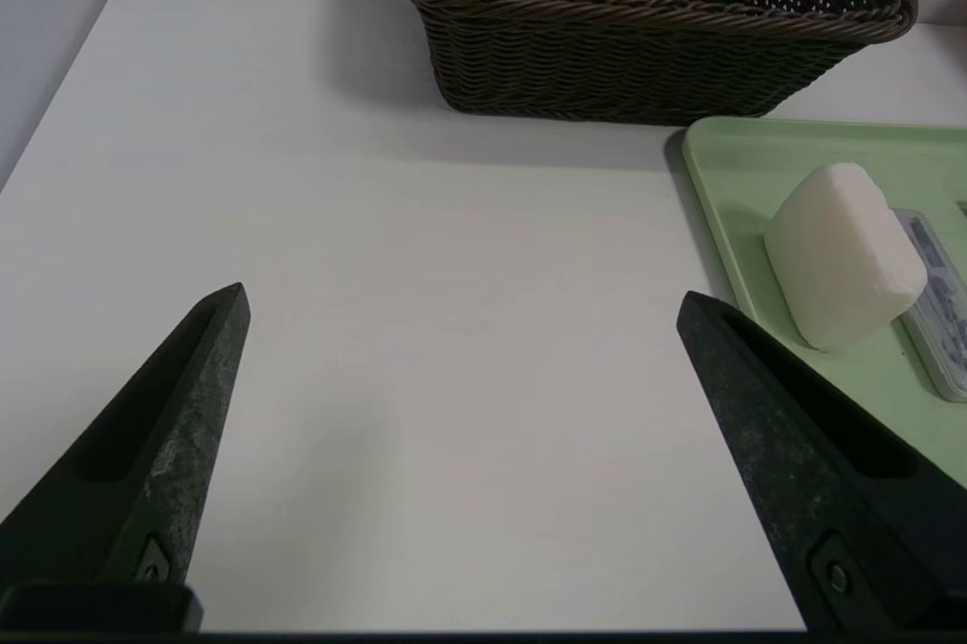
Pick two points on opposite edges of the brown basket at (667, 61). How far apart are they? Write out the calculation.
True size ≈ 24.4 cm
Endpoints: (431, 61), (839, 61)
Size in pixels = 839 - 431 = 408 px
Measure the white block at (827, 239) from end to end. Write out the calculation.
True size ≈ 8.6 cm
Endpoints: (798, 186), (878, 328)
Size in pixels = √((878 - 798)² + (328 - 186)²) = 163 px
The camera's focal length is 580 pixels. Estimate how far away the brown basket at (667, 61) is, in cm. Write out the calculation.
Depth = focal length × true size / size in pixels = 580 × 24.4 / 408 = 34.7 cm
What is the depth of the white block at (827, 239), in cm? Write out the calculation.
Depth = focal length × true size / size in pixels = 580 × 8.6 / 163 = 30.6 cm
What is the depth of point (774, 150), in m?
0.395
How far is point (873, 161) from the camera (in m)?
0.396
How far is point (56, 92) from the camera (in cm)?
39.4
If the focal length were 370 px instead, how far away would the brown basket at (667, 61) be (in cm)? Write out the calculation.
Depth = focal length × true size / size in pixels = 370 × 24.4 / 408 = 22.1 cm
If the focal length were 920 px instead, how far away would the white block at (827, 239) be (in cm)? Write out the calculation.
Depth = focal length × true size / size in pixels = 920 × 8.6 / 163 = 48.5 cm
